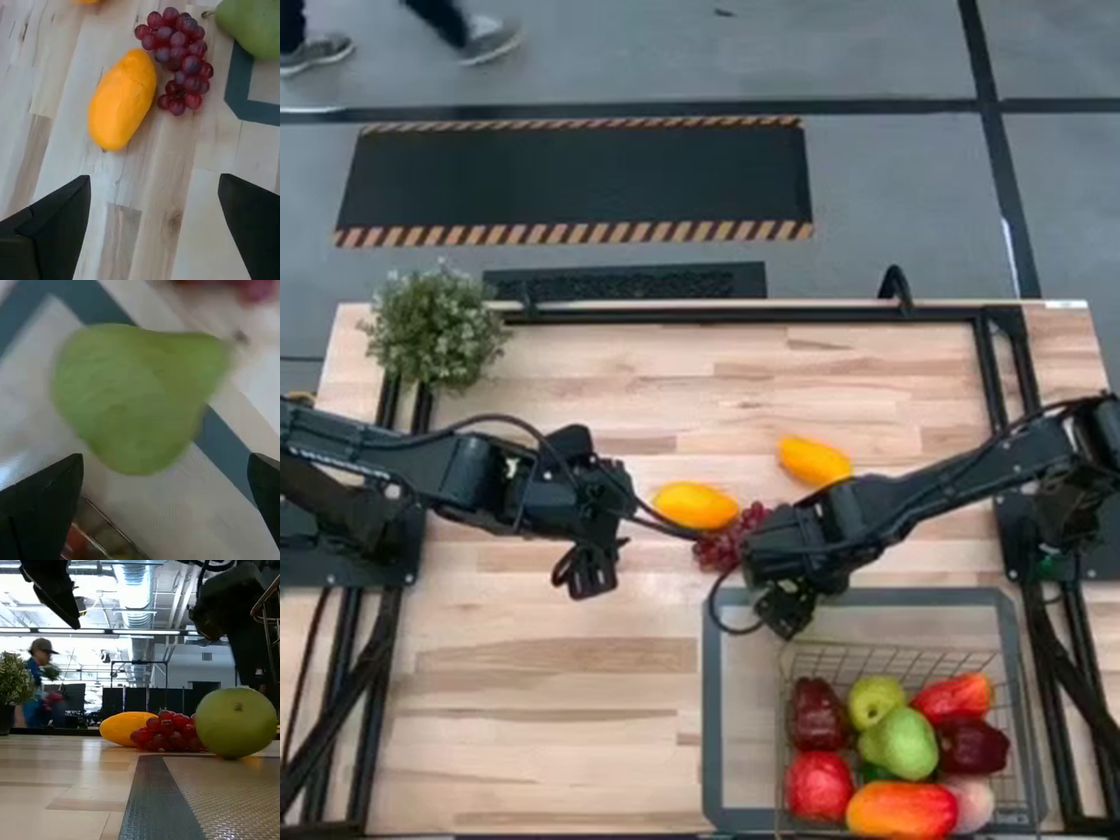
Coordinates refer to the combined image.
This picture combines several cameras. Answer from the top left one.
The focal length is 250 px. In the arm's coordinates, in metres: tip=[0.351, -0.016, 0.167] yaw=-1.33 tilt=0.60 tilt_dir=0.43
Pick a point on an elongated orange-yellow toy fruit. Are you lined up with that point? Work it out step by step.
Elongated orange-yellow toy fruit: at (122, 99)
Going straight down, the gripper lands at: (161, 197)
Gap right in the image ~ -0.037 m
Gap up in the image ~ 0.098 m
Image right, in the arm's axes = (cos(yaw), sin(yaw)) = (cos(-1.33), sin(-1.33)) = (0.238, -0.971)
Image up, in the arm's axes = (-sin(yaw), cos(yaw)) = (0.971, 0.238)
Move = gap right * image right + gap up * image up = -0.037 * (0.238, -0.971) + 0.098 * (0.971, 0.238) = (0.086, 0.059) m
Target = tip + move = (0.351, -0.016) + (0.086, 0.059) = (0.437, 0.043) m
Length of the move = sqrt(0.086**2 + 0.059**2) = 0.104 m
Lined up (within 0.02 m)? 0.104 >= 0.02, so no
